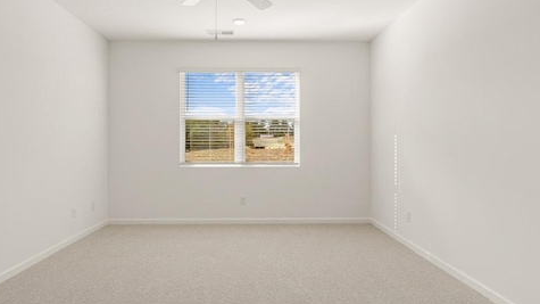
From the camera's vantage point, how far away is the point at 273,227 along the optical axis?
5.09 metres

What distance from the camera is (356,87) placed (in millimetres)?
5362

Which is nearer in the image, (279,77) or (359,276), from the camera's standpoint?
(359,276)

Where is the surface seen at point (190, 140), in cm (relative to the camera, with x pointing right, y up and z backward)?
(-116, 17, -537)

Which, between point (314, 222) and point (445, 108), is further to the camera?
point (314, 222)

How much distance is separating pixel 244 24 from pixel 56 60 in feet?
7.02

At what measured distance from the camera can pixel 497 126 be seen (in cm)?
270

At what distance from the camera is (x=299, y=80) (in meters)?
5.35

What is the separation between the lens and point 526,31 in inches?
95.1

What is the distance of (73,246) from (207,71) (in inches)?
111

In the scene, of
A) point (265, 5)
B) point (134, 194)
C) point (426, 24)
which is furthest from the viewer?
point (134, 194)

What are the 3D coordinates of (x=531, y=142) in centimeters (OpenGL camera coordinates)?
(163, 6, -238)

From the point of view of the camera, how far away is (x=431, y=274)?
10.7 ft

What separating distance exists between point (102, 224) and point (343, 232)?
324cm

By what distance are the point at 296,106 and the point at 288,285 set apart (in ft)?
9.92

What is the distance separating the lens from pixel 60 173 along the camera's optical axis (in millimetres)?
3938

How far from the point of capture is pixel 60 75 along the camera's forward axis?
394 centimetres

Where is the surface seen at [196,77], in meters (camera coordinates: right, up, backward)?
(-1.07, 1.07, -5.35)

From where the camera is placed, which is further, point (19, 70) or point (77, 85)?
point (77, 85)

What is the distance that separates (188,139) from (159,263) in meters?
2.26

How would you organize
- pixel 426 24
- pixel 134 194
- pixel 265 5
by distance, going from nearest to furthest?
1. pixel 265 5
2. pixel 426 24
3. pixel 134 194

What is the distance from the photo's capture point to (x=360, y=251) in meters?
3.97

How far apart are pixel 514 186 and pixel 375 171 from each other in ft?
8.71
